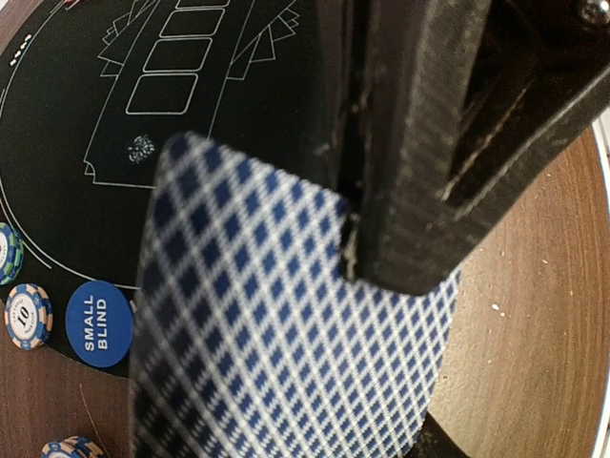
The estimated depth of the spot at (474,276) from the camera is 7in.
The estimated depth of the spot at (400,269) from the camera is 2in.
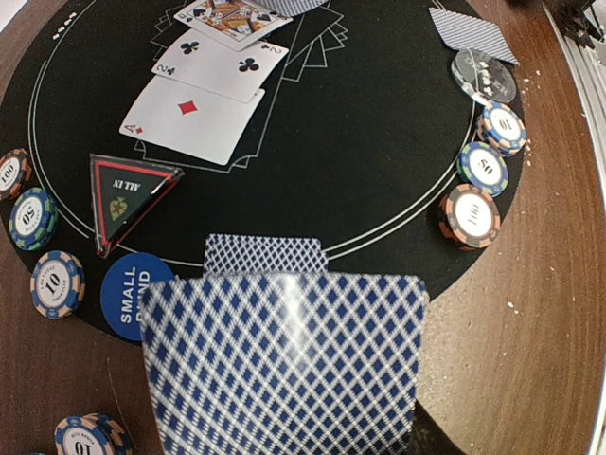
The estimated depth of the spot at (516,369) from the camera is 7in.
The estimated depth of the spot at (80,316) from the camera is 6in.
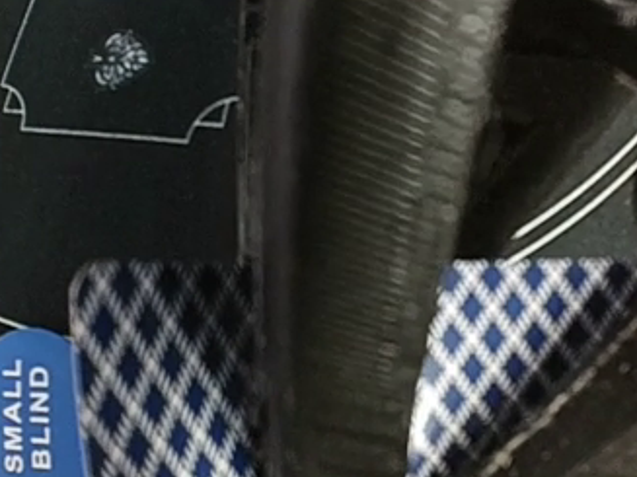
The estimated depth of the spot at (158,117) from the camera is 7in.
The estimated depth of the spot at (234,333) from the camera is 2in.
